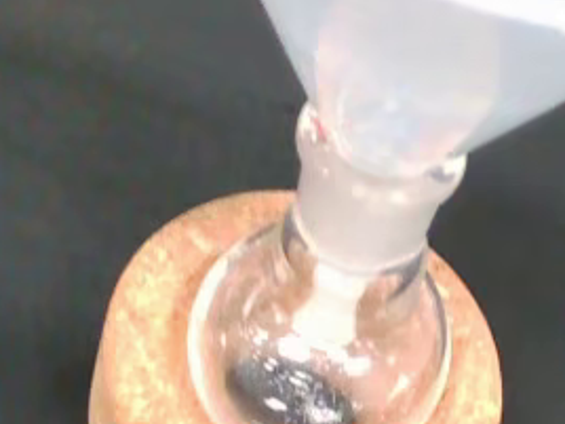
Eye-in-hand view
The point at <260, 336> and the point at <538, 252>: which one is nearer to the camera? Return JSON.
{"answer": "point at <260, 336>"}
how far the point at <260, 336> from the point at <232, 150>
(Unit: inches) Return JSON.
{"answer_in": 3.3}
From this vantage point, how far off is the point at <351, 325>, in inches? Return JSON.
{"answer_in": 8.8}
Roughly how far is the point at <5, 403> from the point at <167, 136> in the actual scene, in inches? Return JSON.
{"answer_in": 3.1}
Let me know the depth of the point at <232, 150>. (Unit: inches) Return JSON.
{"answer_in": 12.1}
